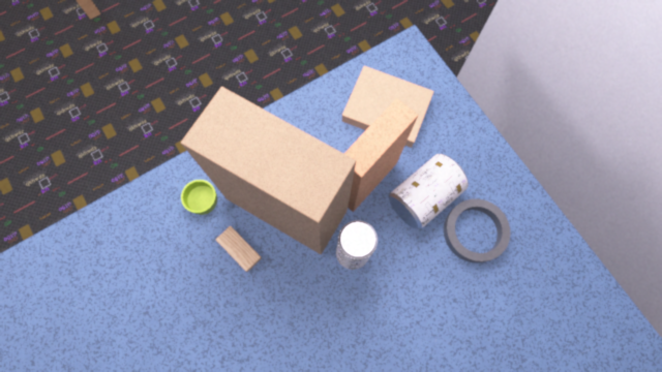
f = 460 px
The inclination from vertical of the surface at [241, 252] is 90°.
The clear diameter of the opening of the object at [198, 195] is 5.0 cm.
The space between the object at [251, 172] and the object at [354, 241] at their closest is 1.6 cm.
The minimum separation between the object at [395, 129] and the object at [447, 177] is 2.8 cm.
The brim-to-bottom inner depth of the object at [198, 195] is 2.1 cm.
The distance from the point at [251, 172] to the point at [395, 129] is 19.9 cm.
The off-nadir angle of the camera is 16°.
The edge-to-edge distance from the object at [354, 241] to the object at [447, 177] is 7.2 cm.
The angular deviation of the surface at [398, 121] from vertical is 90°.
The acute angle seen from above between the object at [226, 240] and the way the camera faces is 47°.
